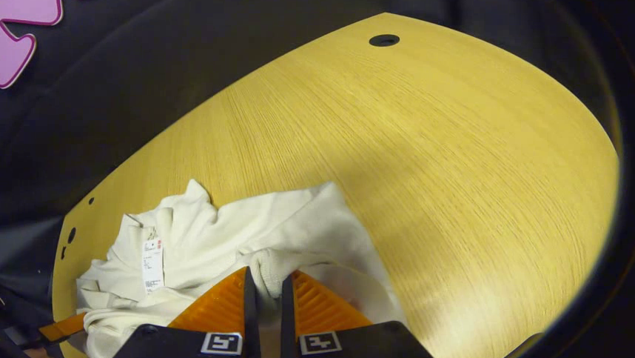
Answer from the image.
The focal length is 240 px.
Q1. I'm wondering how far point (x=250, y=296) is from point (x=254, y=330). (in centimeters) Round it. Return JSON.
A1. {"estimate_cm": 3}

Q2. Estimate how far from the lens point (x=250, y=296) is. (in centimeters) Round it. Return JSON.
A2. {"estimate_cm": 10}

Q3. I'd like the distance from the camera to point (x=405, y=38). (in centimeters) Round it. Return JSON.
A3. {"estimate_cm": 33}

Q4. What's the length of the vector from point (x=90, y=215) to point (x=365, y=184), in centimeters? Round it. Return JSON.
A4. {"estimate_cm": 56}

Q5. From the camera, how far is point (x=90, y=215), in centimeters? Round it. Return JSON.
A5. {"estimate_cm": 34}

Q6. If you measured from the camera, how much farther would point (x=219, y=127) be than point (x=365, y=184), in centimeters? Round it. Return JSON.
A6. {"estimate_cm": 13}

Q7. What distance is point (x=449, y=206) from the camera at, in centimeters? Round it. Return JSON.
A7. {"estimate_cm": 17}

